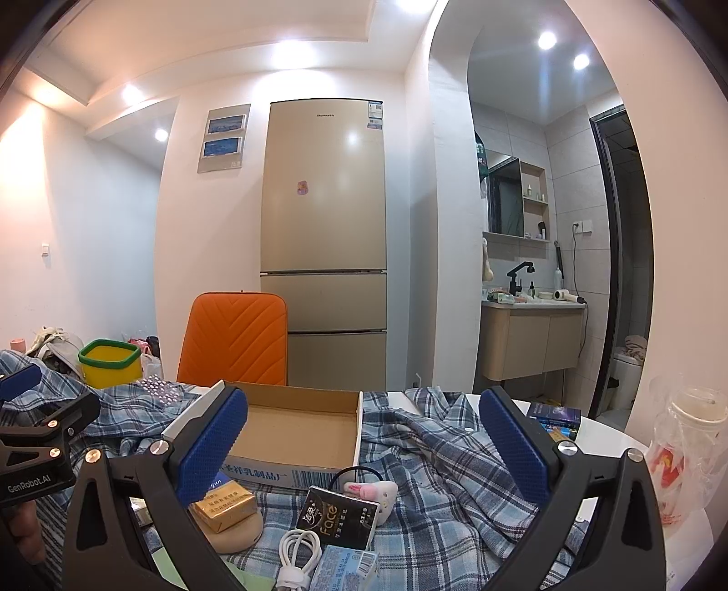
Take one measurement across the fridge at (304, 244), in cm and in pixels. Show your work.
Real size ≈ 50.7 cm
Edges: (261, 244), (385, 244)
Apparent size = 385 - 261 = 124 px
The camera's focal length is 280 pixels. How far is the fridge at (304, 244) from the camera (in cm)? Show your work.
Distance = focal length * real size / apparent size = 280 * 50.7 / 124 = 114.5 cm
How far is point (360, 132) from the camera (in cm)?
104.8
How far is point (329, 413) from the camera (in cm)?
41.5
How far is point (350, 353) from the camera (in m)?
1.151
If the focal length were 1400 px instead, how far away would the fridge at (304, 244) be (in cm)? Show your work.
Distance = focal length * real size / apparent size = 1400 * 50.7 / 124 = 572.4 cm
